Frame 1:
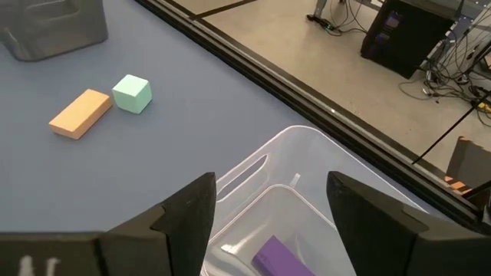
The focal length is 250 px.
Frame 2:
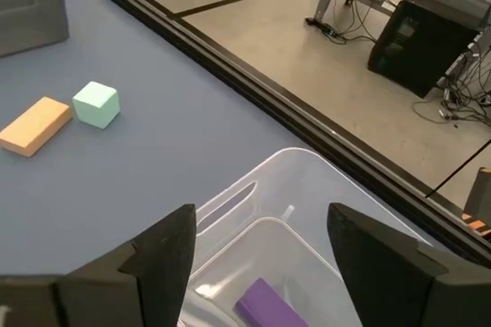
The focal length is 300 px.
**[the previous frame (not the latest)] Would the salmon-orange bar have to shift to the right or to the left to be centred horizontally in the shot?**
right

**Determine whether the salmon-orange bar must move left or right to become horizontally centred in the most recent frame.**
right

